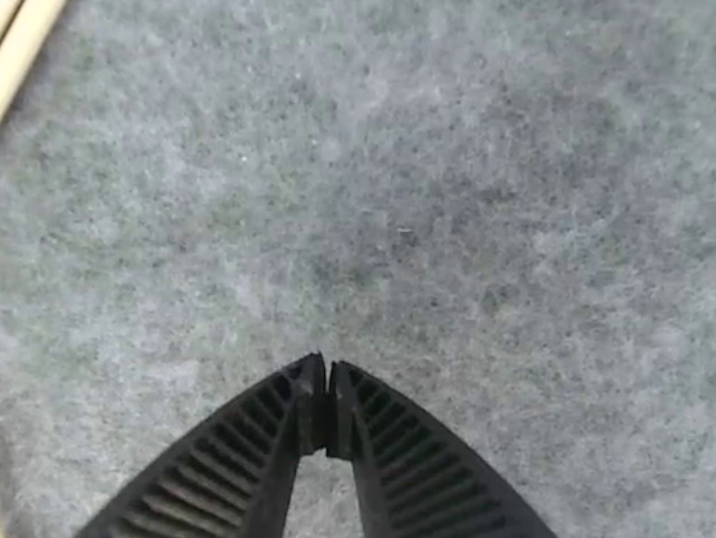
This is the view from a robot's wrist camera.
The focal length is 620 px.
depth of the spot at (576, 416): 144 millimeters.
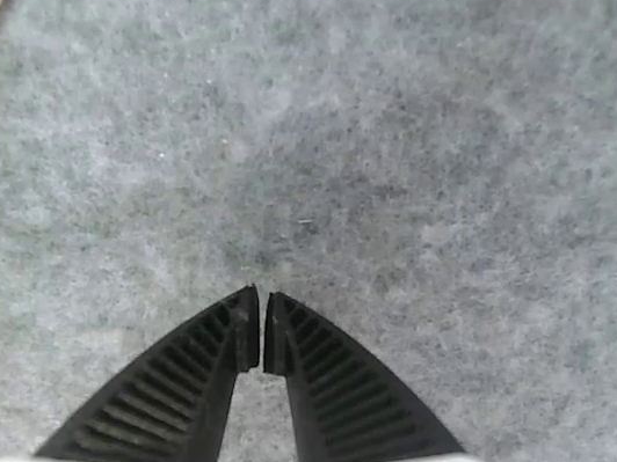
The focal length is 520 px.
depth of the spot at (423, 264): 132 millimeters.
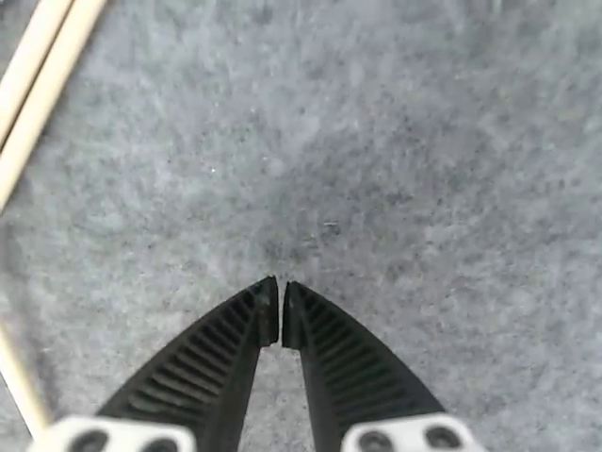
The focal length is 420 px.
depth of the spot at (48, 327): 134 millimeters.
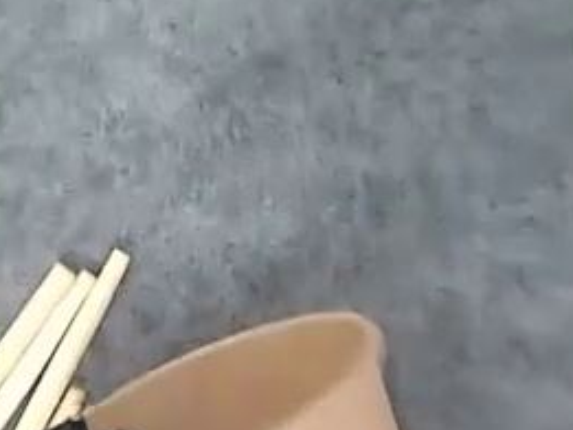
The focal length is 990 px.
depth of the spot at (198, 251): 230 millimeters.
